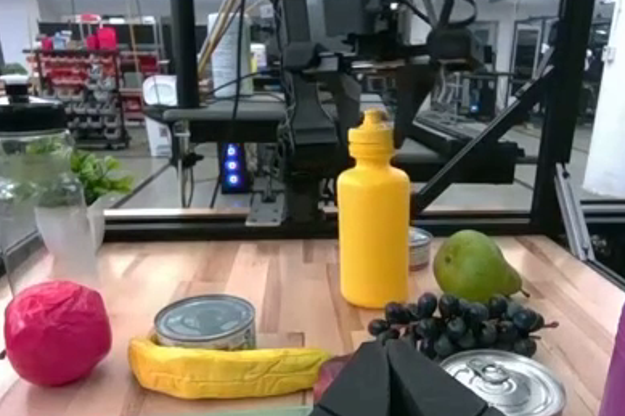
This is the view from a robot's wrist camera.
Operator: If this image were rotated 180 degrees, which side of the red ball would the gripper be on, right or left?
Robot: Left.
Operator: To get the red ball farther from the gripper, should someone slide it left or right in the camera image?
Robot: Left.
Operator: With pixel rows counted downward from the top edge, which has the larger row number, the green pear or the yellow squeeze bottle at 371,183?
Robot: The green pear.
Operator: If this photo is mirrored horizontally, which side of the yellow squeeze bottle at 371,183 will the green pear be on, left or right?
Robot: Left.
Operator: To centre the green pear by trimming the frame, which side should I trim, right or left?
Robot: Left.
